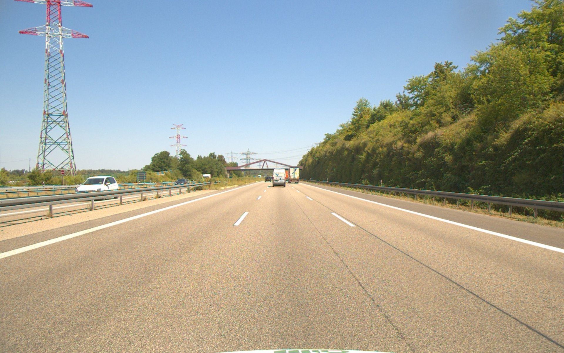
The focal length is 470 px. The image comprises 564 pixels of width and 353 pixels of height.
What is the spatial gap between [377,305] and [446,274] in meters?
2.43

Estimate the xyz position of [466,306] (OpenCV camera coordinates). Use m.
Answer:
(2.17, 1.53, 5.71)

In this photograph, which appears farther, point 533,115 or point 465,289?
point 533,115

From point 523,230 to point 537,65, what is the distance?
57.2 ft

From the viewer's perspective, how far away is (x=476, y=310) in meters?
5.52

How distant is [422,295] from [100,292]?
427cm

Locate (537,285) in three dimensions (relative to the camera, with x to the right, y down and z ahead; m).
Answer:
(3.68, 1.56, 6.96)

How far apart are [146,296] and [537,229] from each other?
13.0m

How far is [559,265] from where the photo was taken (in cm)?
858

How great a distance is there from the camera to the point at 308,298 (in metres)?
6.10

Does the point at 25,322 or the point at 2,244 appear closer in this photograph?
the point at 25,322

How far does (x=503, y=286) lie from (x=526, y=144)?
19782 millimetres

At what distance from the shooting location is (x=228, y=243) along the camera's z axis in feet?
36.5

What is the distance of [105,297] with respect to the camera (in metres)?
5.99

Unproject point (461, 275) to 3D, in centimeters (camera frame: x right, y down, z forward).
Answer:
(283, 156, 765)

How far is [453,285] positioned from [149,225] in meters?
10.3

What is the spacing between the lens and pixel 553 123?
22232mm

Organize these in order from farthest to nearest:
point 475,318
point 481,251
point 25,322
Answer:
point 481,251 → point 475,318 → point 25,322

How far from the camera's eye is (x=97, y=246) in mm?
10306

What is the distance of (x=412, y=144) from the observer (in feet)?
154

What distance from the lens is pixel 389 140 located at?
56601 millimetres

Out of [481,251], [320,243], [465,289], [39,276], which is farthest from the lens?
[320,243]

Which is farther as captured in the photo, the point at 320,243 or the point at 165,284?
the point at 320,243
